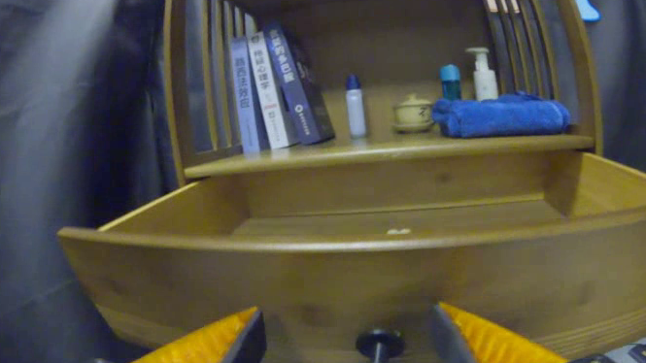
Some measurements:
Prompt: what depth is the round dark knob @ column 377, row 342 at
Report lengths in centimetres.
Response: Maybe 14.4 centimetres.

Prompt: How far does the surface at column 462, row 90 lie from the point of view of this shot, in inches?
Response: It's roughly 24.6 inches from the lens.

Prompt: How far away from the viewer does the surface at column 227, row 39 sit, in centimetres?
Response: Close to 53.8 centimetres.

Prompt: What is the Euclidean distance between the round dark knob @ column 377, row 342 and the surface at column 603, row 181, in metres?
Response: The distance is about 0.313 metres.

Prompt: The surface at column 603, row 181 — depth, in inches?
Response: Roughly 9.8 inches.

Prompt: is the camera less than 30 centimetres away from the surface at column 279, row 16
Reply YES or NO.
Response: NO

